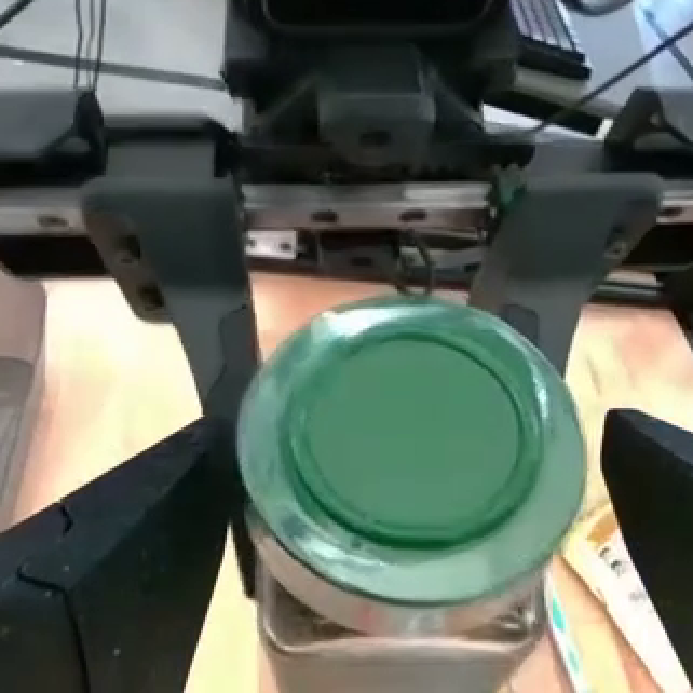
<question>If I'm looking through this camera, how far away is the green lid at column 415, row 452? Give it in centimeters.</question>
<answer>9</answer>
